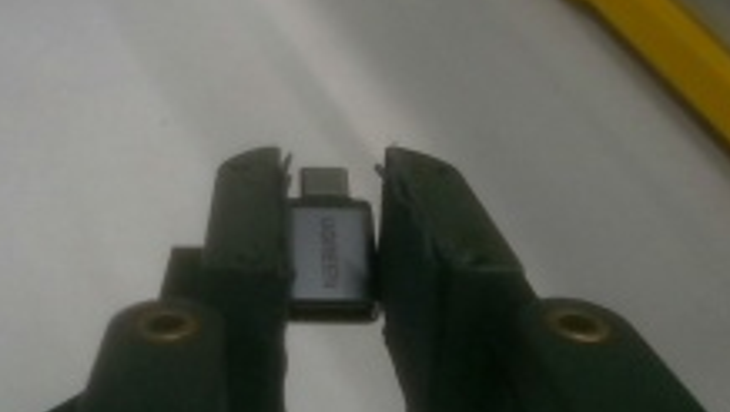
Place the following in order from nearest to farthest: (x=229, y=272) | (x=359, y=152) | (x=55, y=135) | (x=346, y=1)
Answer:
(x=229, y=272) → (x=55, y=135) → (x=359, y=152) → (x=346, y=1)

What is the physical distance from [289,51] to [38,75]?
3.07 inches

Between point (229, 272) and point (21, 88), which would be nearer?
point (229, 272)

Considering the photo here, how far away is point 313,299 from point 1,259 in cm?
11.9

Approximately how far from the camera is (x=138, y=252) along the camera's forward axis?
0.186m

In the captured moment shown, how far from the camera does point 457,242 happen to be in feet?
0.261

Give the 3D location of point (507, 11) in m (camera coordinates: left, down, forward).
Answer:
(-0.050, -0.070, 0.266)

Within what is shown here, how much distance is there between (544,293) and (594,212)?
0.035m

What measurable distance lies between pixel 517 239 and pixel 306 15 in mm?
99

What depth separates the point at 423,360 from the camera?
3.16 inches

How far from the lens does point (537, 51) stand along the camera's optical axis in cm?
26.0

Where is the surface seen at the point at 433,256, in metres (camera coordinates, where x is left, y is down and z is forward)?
(-0.007, 0.005, 0.079)

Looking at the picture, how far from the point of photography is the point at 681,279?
23.0 cm

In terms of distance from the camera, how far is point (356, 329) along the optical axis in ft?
0.635

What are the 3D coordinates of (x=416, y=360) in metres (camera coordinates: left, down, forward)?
(-0.005, 0.017, 0.083)

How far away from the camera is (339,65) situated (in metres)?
0.234

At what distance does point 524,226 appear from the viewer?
8.80 inches

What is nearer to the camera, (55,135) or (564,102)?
(55,135)

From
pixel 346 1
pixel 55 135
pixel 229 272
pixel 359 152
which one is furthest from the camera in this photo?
pixel 346 1

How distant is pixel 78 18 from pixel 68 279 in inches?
3.44

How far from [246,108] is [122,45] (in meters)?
0.044

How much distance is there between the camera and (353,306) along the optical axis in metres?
0.093
